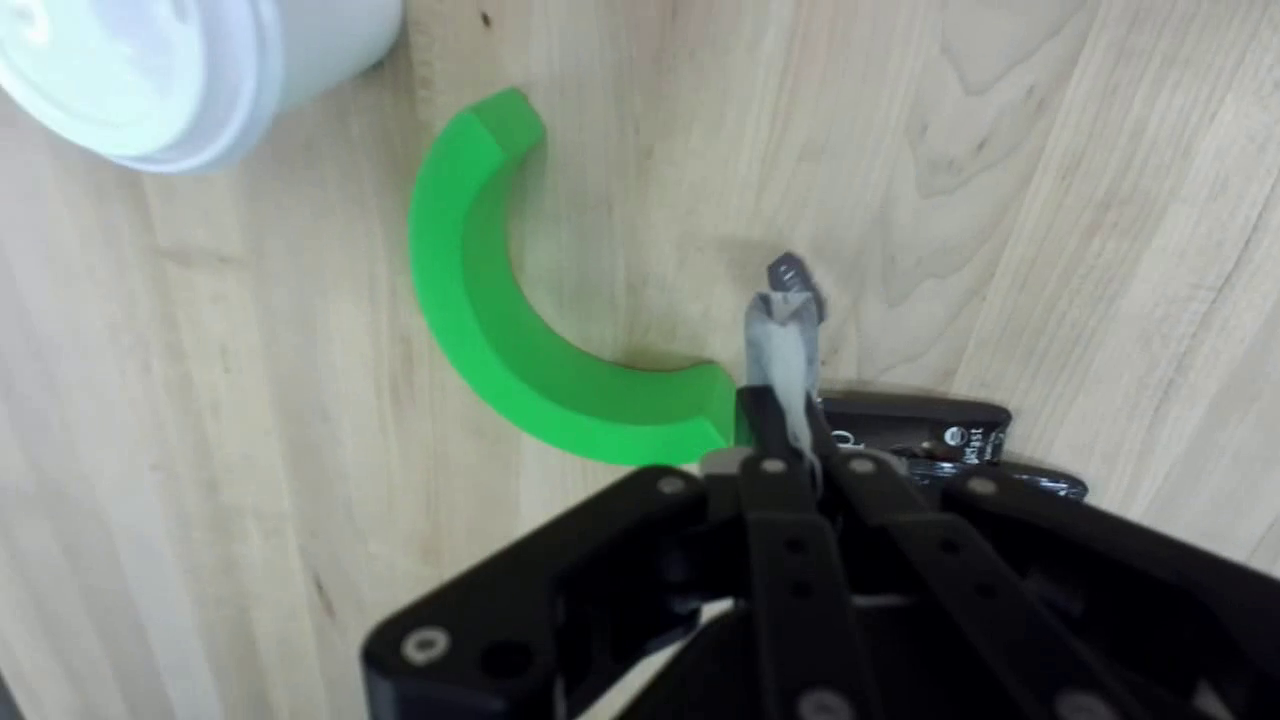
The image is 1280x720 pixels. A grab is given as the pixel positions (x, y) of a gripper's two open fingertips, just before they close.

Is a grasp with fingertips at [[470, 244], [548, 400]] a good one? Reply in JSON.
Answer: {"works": false, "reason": "finger_hits_object"}

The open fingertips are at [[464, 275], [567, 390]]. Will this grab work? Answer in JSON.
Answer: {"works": false, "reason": "too_narrow"}

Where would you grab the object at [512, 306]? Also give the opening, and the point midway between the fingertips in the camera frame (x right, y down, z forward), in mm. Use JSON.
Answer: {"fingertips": [[672, 346], [732, 434]], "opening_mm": 45, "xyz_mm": [23, 11, 286]}

